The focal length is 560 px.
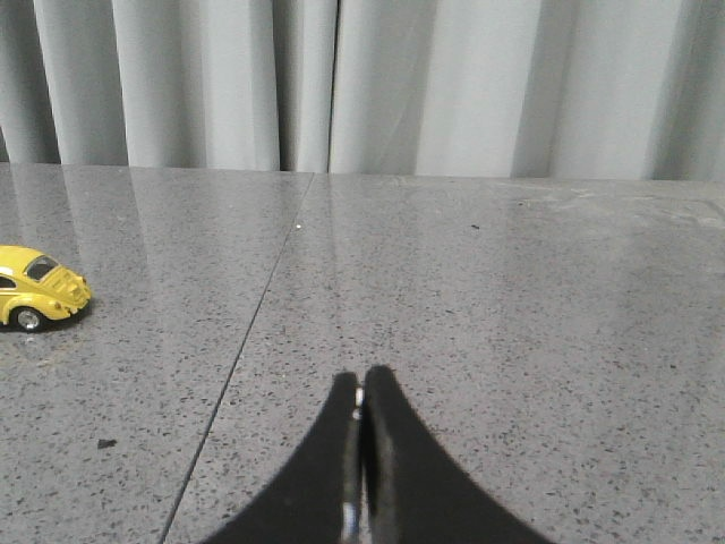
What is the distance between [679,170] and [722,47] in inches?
5.85

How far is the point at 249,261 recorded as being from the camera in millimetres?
430

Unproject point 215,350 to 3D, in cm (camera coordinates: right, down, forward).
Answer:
(-8.0, 5.1, 31.1)

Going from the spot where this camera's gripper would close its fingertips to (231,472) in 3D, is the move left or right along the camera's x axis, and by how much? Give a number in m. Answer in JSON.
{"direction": "left", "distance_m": 0.055}

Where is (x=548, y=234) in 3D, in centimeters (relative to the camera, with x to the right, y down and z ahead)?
(17.2, -2.3, 50.6)

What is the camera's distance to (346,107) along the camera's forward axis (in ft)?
2.189

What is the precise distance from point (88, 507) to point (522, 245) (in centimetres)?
37.4

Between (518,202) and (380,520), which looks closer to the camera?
(380,520)

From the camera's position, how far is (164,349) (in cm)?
31.2

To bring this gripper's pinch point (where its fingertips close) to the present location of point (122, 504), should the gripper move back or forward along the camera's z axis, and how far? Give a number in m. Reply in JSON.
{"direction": "forward", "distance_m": 0.095}

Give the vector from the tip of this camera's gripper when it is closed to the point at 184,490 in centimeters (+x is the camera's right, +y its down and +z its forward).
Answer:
(-7.1, 5.8, 10.2)

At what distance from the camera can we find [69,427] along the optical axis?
25.0cm

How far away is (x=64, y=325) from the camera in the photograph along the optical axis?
334 millimetres

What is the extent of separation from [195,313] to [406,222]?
23.9cm

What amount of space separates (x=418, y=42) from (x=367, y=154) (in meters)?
0.144

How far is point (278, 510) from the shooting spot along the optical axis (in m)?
0.068

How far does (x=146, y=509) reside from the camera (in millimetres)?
210

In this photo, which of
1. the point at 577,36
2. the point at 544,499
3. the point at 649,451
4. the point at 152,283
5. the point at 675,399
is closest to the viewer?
the point at 544,499

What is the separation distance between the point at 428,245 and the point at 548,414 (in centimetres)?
22.3

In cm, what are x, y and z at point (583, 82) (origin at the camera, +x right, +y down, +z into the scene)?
(26.9, -21.1, 67.2)

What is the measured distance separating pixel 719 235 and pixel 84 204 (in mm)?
600

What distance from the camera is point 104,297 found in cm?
36.9

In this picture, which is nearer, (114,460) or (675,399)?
(114,460)

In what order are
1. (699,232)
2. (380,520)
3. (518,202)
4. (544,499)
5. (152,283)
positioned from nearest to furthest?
(380,520)
(544,499)
(152,283)
(699,232)
(518,202)

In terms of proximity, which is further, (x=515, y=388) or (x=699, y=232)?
(x=699, y=232)

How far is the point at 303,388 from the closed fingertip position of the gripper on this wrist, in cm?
17.1

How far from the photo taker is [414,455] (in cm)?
8.0
